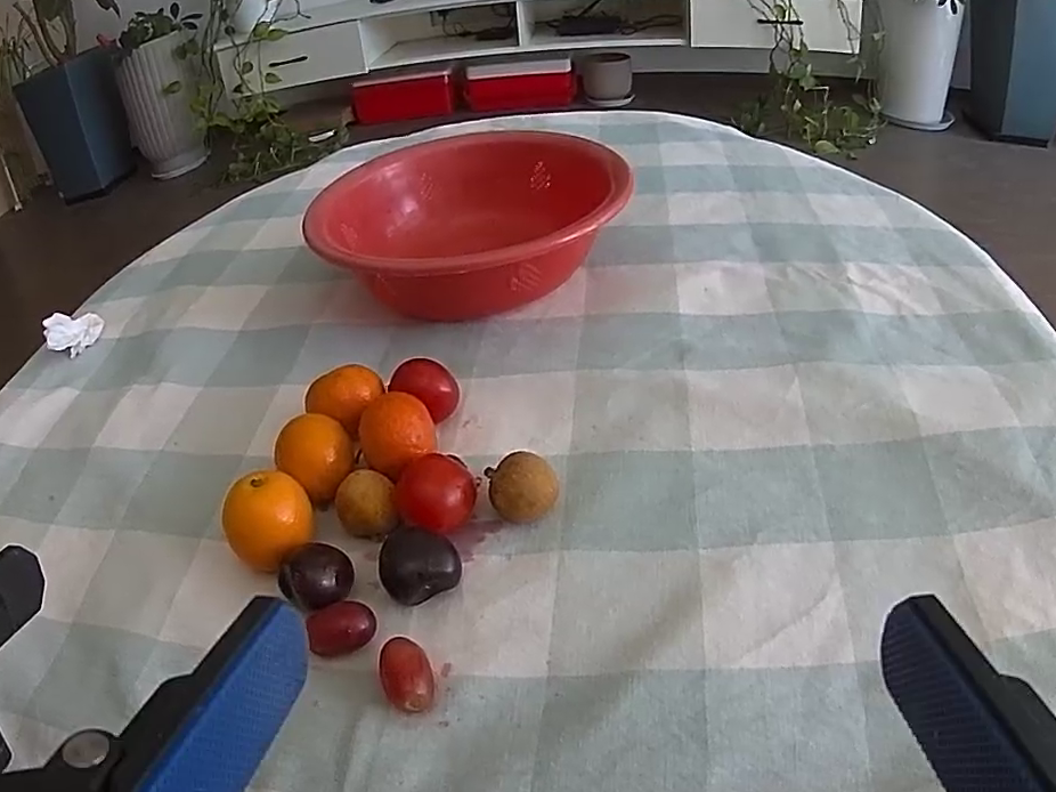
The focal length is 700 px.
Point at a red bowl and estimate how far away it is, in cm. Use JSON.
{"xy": [460, 225], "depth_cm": 47.1}
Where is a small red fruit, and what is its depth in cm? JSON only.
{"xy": [428, 379], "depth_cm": 31.2}
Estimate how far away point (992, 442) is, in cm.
28.9
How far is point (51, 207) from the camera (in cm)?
211.8
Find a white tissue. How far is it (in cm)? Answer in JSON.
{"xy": [66, 333], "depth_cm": 38.3}
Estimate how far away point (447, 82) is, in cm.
207.5
